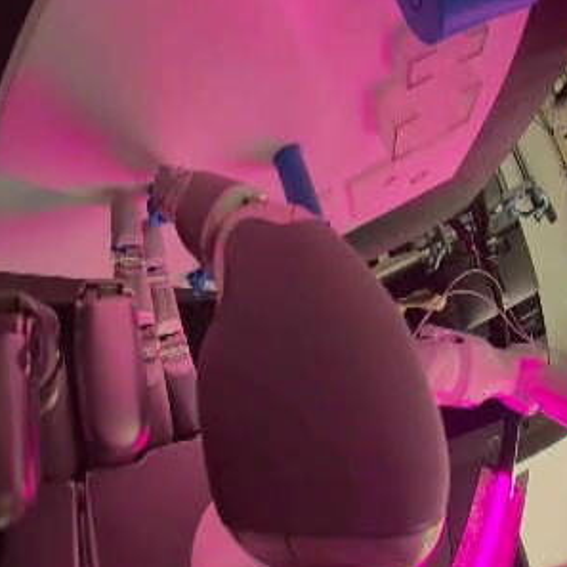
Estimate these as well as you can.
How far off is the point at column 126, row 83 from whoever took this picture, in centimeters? 7.2
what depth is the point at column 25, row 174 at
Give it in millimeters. 72
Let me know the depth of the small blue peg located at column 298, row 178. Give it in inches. 5.2
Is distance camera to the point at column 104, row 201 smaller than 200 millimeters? Yes.
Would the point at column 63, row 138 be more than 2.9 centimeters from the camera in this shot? Yes.
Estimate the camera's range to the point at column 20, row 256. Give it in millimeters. 111
